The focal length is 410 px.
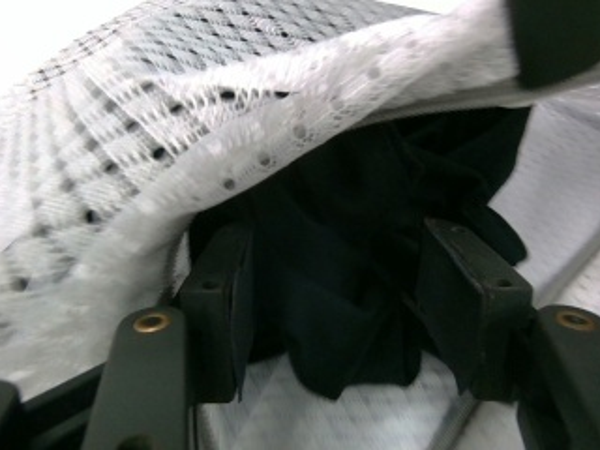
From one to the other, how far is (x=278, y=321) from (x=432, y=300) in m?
0.039

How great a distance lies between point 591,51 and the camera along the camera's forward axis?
6.1 centimetres

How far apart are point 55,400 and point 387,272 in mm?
78

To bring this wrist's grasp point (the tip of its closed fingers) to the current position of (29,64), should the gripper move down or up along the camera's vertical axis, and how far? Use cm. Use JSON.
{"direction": "up", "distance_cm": 10.2}

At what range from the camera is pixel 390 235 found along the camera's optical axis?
4.26 inches

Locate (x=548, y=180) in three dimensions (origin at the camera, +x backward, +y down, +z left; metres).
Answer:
(-0.192, -0.021, -0.118)

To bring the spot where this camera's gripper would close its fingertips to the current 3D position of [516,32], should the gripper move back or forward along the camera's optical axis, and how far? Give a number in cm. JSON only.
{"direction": "back", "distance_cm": 5.1}

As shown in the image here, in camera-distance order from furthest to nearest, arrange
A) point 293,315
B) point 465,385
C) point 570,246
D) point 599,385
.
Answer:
1. point 570,246
2. point 293,315
3. point 465,385
4. point 599,385

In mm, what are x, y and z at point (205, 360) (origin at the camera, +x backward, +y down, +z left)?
(-72, 24, 17)

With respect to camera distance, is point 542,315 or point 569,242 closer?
point 542,315

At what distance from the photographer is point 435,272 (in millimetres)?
89

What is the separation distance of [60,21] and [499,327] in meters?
0.316

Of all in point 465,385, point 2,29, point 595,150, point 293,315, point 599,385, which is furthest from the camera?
point 2,29

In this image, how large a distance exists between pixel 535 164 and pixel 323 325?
0.158 meters

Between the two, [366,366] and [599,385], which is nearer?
[599,385]

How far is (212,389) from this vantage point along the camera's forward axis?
7.3 centimetres

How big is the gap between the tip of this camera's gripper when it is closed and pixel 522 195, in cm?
12.0

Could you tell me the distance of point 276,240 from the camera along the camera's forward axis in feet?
0.336

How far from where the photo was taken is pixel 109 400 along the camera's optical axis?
53 mm

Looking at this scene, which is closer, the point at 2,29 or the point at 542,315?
the point at 542,315

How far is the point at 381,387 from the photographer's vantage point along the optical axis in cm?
12.1

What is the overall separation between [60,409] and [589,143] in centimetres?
24.4

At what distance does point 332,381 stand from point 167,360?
5.8cm

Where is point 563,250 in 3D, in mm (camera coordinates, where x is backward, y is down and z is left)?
(-169, 11, -110)

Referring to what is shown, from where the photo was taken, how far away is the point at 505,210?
0.182 meters

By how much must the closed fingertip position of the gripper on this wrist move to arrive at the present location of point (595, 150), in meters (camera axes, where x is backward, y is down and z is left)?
(-0.089, -0.045, -0.139)

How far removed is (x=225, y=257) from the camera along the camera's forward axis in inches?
3.33
